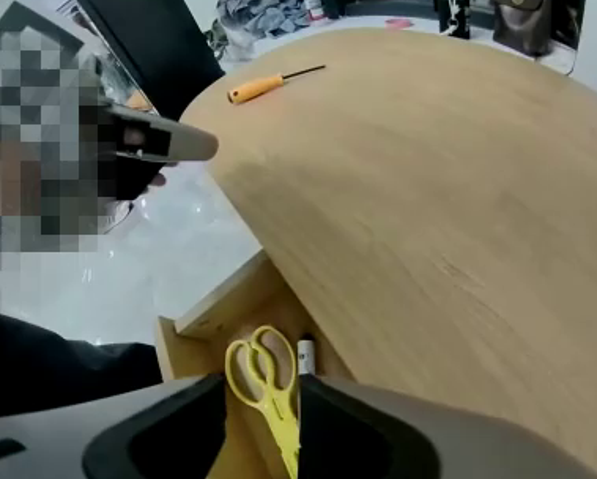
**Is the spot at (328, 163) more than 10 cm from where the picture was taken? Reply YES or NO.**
YES.

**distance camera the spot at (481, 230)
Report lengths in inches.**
5.7

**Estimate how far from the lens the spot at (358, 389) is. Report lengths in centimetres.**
7.9

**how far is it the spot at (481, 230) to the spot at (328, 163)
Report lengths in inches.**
5.4

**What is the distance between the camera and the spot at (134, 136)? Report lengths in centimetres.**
13.1

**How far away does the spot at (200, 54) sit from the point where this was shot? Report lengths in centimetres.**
96.8

